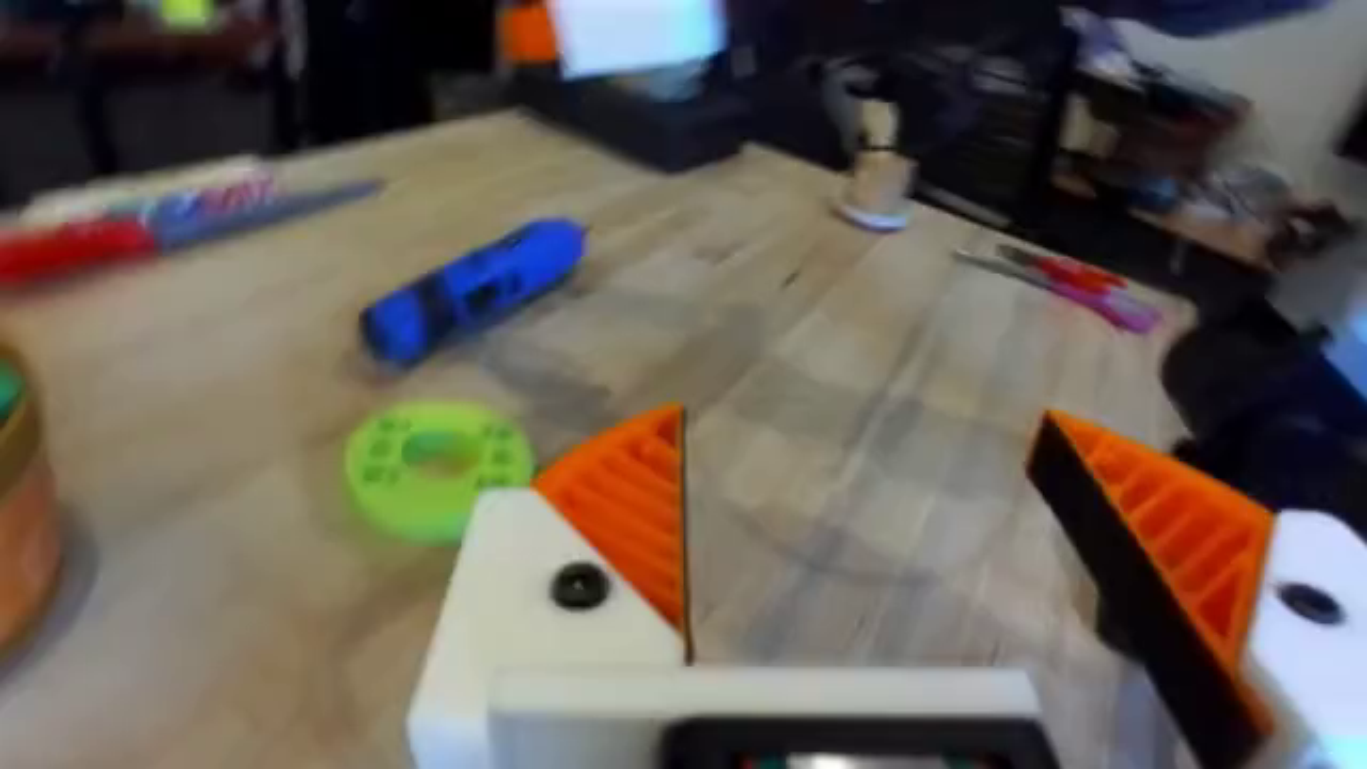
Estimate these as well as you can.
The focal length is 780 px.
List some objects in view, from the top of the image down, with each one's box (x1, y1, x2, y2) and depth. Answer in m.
- blue cylindrical tool: [361, 220, 585, 367]; 0.488 m
- green plastic disc: [346, 402, 534, 543]; 0.386 m

